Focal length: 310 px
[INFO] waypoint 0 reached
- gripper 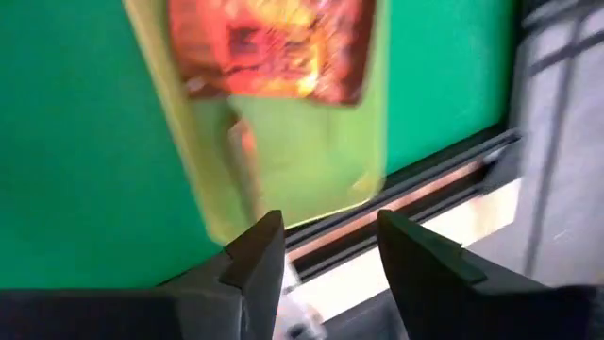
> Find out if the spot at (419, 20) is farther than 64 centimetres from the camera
nope
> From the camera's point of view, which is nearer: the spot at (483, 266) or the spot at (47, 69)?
the spot at (483, 266)
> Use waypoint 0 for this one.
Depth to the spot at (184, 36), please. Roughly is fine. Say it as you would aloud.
eighteen centimetres
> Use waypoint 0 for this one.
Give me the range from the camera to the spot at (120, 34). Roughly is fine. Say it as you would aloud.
nineteen centimetres
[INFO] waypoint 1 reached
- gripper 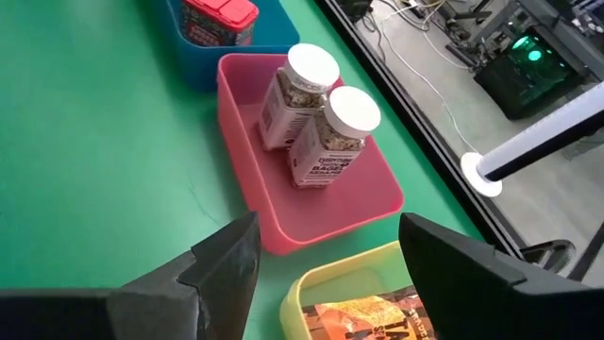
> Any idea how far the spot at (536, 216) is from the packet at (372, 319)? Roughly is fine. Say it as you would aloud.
two hundred thirty-three centimetres
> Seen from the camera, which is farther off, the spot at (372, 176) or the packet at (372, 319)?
the spot at (372, 176)
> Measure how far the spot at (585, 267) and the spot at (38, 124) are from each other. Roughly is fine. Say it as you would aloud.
two hundred seventy-six centimetres
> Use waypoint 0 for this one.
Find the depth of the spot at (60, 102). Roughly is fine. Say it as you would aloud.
twenty centimetres
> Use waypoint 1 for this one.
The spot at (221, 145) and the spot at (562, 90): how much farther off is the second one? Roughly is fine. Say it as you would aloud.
two hundred five centimetres
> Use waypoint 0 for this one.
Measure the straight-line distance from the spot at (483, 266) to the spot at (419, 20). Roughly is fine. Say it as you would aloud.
twenty-five centimetres
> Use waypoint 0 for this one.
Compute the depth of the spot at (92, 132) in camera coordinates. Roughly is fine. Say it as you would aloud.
twenty-two centimetres
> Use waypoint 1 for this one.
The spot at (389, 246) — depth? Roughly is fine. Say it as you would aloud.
twenty-five centimetres
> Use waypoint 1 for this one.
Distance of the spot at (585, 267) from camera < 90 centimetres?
nope
